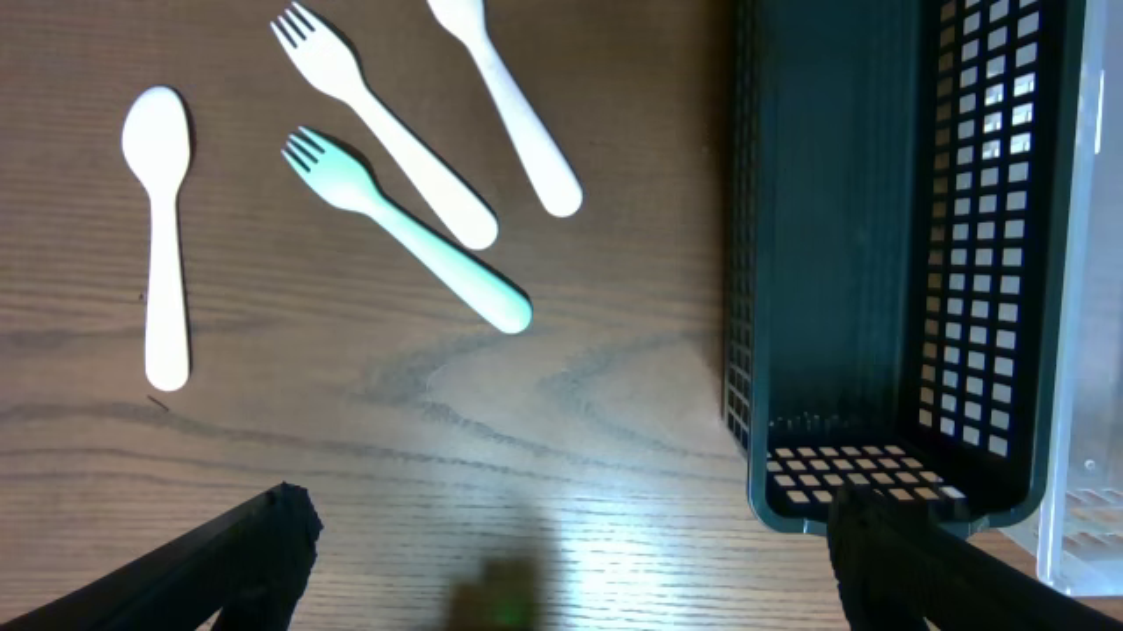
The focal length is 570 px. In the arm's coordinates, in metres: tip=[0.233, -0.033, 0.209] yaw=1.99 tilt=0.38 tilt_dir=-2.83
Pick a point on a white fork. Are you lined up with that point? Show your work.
White fork: at (388, 121)
Going straight down, the gripper lands at: (546, 345)
Offset right in the picture: about -0.084 m
Offset up in the picture: about 0.118 m
Picture right, in the arm's axes = (cos(yaw), sin(yaw)) = (cos(1.99), sin(1.99)) = (-0.407, 0.913)
Picture up, in the arm's axes = (-sin(yaw), cos(yaw)) = (-0.913, -0.407)
Move = offset right * picture right + offset up * picture up = -0.084 * (-0.407, 0.913) + 0.118 * (-0.913, -0.407) = (-0.074, -0.125) m
New position = tip + move = (0.233, -0.033) + (-0.074, -0.125) = (0.159, -0.158) m
Distance to move = sqrt((-0.074)^2 + (-0.125)^2) = 0.145 m
Lined up (within 0.02 m)? 0.145 >= 0.02, so no
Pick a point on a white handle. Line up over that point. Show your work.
White handle: at (518, 114)
Going straight down, the gripper lands at: (546, 345)
Offset right in the picture: about -0.015 m
Offset up in the picture: about 0.123 m
Picture right, in the arm's axes = (cos(yaw), sin(yaw)) = (cos(1.99), sin(1.99)) = (-0.407, 0.913)
Picture up, in the arm's axes = (-sin(yaw), cos(yaw)) = (-0.913, -0.407)
Move = offset right * picture right + offset up * picture up = -0.015 * (-0.407, 0.913) + 0.123 * (-0.913, -0.407) = (-0.106, -0.064) m
New position = tip + move = (0.233, -0.033) + (-0.106, -0.064) = (0.127, -0.097) m
Distance to move = sqrt((-0.106)^2 + (-0.064)^2) = 0.124 m
Lined up before moving (within 0.02 m)? 0.124 >= 0.02, so no
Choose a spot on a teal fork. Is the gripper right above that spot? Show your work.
Teal fork: at (413, 246)
Going straight down, the gripper lands at: (546, 345)
Offset right in the picture: about -0.071 m
Offset up in the picture: about 0.054 m
Picture right, in the arm's axes = (cos(yaw), sin(yaw)) = (cos(1.99), sin(1.99)) = (-0.407, 0.913)
Picture up, in the arm's axes = (-sin(yaw), cos(yaw)) = (-0.913, -0.407)
Move = offset right * picture right + offset up * picture up = -0.071 * (-0.407, 0.913) + 0.054 * (-0.913, -0.407) = (-0.020, -0.087) m
New position = tip + move = (0.233, -0.033) + (-0.020, -0.087) = (0.213, -0.120) m
Distance to move = sqrt((-0.020)^2 + (-0.087)^2) = 0.089 m
Lined up (within 0.02 m)? 0.089 >= 0.02, so no
